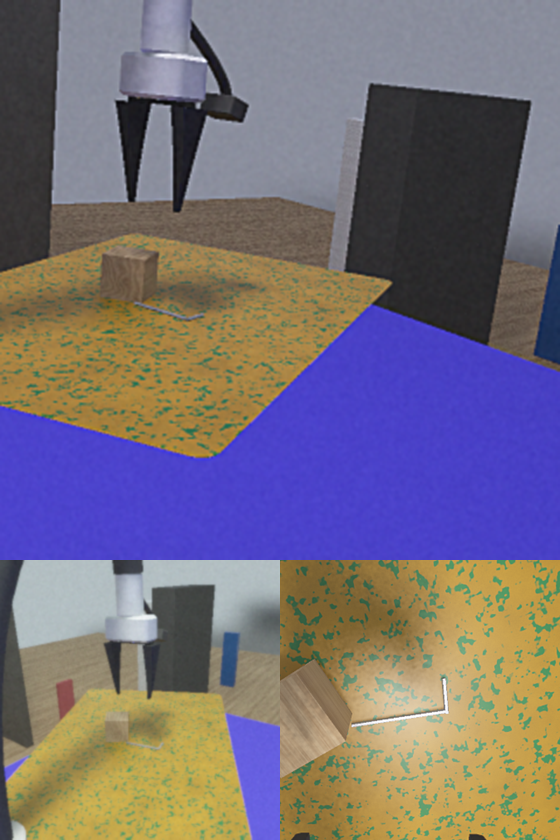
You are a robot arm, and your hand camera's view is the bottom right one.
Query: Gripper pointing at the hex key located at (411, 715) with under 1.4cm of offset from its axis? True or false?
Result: false
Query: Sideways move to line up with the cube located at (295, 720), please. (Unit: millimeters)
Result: left: 60mm
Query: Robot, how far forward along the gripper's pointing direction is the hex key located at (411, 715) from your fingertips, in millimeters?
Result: about 119mm
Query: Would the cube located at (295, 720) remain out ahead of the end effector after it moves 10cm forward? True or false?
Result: false
